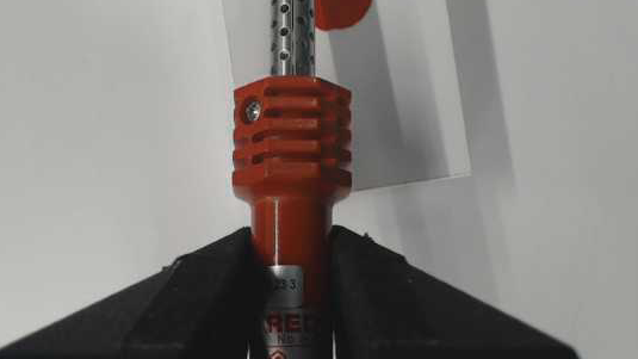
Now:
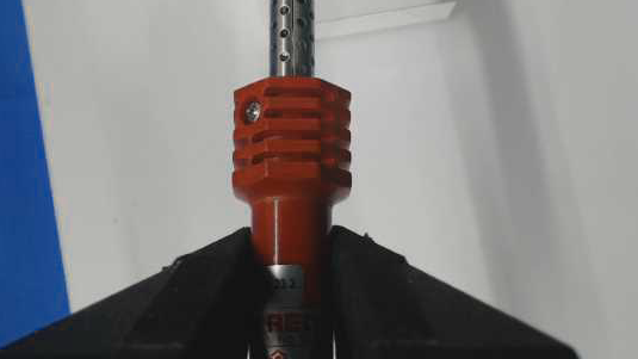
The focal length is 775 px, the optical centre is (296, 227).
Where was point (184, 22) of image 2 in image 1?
[138, 168]
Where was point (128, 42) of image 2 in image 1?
[70, 193]
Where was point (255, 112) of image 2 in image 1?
on the gripper
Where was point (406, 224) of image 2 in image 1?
out of view
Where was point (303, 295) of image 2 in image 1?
moved
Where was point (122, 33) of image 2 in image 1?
[62, 182]
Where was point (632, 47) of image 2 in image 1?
out of view
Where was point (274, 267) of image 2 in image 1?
moved
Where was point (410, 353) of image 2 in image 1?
on the gripper
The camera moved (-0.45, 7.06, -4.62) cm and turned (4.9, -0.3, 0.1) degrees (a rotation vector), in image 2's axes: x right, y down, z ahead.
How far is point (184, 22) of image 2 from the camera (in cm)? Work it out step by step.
In image 1: (138, 168)
Lens distortion: small
Without the rotation = (138, 168) rotated by (-4.9, 0.3, -0.1) degrees = (143, 235)
Parallax in y = 235 - 22 = 213 px
Pixels from centre = 235 - 227 = 8 px
Depth = (focal length * move down - pixels from centre * move ahead) / parallax = (775 * 7.06 - 8 * (-4.62)) / 213 = (5471.5 - (-36.96)) / 213 = 5508.46 / 213 = 25.9 cm
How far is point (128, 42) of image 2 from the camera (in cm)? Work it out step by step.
In image 1: (70, 193)
Lens distortion: small
Without the rotation = (70, 193) rotated by (-4.9, 0.3, -0.1) degrees = (74, 260)
Parallax in y = 260 - 42 = 218 px
Pixels from centre = 260 - 227 = 33 px
Depth = (focal length * move down - pixels from centre * move ahead) / parallax = (775 * 7.06 - 33 * (-4.62)) / 218 = (5471.5 - (-152.46)) / 218 = 5623.96 / 218 = 25.8 cm
